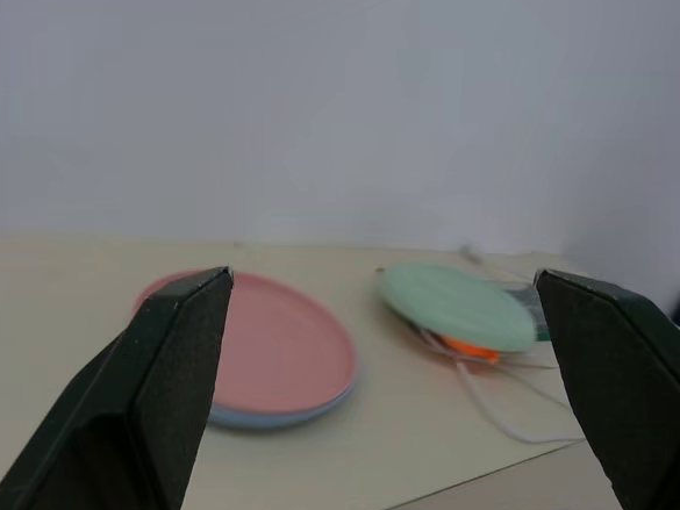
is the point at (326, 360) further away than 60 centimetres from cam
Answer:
No
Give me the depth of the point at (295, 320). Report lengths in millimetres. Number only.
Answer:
452
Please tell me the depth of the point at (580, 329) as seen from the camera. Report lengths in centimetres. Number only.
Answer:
8.4
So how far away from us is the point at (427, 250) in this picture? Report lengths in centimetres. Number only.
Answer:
80.2
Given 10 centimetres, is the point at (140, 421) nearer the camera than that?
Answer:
Yes
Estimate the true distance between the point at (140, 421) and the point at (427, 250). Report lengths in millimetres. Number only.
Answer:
763
